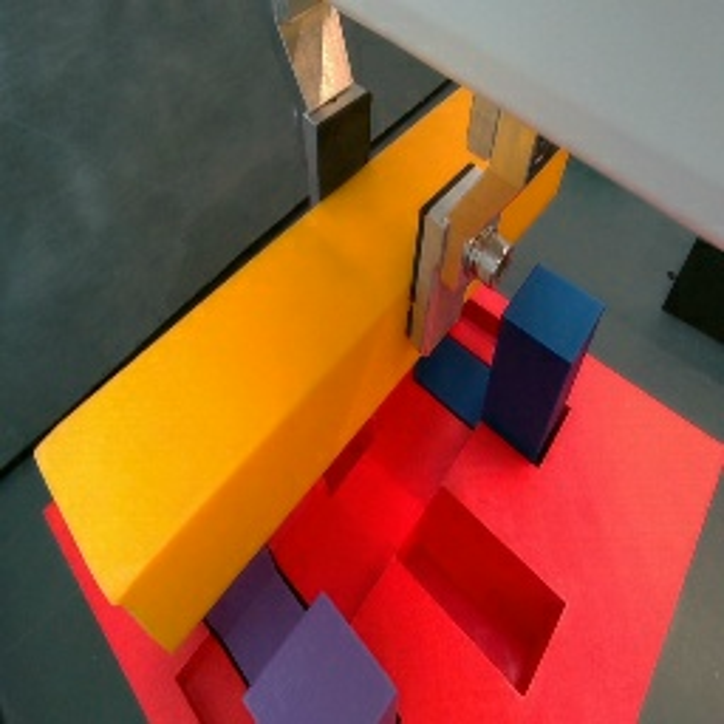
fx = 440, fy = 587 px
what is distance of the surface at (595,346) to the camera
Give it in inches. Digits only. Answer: 12.0
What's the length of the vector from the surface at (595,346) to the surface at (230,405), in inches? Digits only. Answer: 11.1
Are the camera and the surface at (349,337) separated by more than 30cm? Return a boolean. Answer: False
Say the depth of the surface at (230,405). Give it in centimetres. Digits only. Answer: 10.2
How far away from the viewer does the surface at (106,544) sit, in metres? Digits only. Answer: 0.086
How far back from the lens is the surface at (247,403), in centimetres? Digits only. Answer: 10.2
